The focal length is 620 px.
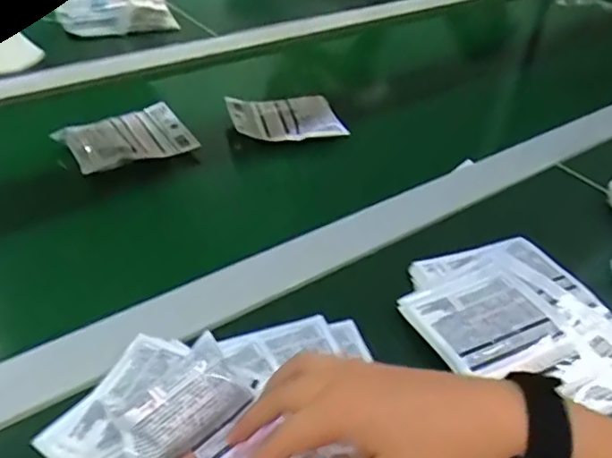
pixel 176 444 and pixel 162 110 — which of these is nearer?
pixel 176 444

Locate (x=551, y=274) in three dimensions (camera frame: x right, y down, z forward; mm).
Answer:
(215, 40, 539)

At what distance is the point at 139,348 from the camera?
450 mm

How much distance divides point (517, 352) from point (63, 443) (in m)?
0.317

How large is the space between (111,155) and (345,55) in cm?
74.9

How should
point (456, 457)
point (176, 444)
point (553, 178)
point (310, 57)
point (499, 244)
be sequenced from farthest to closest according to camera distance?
point (310, 57), point (553, 178), point (499, 244), point (176, 444), point (456, 457)

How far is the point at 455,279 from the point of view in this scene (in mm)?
531

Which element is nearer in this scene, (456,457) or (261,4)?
(456,457)

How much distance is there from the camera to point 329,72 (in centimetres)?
131.3

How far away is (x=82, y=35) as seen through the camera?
0.900 metres

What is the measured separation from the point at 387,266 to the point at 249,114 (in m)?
0.301

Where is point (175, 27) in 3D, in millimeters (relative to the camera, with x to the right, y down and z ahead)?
(-200, -311, 948)

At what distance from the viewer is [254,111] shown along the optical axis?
0.749 meters

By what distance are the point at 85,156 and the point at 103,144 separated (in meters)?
0.026

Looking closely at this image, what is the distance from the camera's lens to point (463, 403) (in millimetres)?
297

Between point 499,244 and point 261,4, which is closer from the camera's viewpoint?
point 499,244

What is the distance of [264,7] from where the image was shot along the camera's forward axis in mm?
1192

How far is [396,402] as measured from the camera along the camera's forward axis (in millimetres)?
298

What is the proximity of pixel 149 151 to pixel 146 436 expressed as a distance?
36.9cm

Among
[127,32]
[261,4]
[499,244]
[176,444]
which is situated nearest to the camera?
[176,444]

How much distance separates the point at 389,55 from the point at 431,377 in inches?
42.24

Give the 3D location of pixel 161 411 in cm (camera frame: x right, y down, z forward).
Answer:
(-8.8, 11.1, 37.4)

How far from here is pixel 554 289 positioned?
51.5 centimetres
